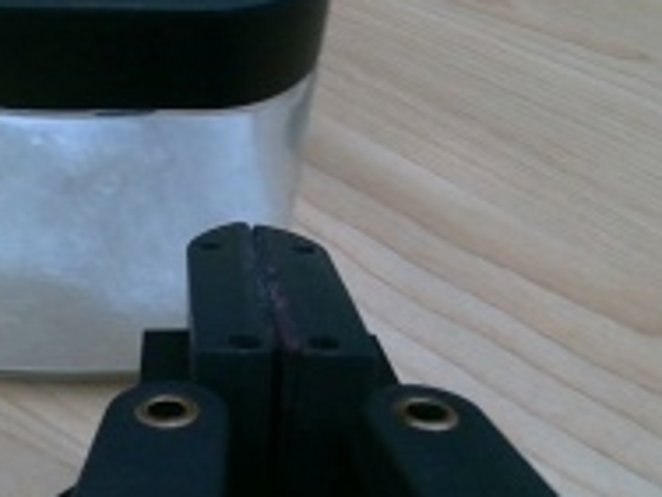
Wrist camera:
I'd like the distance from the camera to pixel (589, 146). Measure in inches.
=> 9
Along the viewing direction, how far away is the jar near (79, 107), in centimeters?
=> 9
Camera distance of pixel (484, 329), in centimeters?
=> 17
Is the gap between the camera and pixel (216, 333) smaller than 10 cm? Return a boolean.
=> True
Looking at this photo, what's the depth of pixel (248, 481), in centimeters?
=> 8
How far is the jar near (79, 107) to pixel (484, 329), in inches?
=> 4
